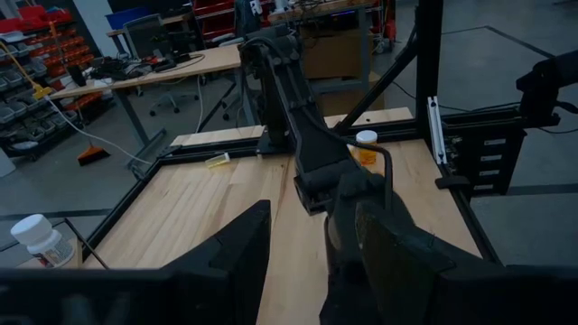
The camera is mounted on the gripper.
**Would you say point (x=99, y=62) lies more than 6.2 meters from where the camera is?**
No

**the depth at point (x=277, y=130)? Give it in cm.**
About 76.3 centimeters

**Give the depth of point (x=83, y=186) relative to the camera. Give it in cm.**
About 255.1 centimeters

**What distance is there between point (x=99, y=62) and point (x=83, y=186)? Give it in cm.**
About 111.2 centimeters

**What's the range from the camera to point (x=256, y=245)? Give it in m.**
About 0.077 meters

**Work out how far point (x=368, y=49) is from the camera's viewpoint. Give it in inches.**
About 89.0 inches

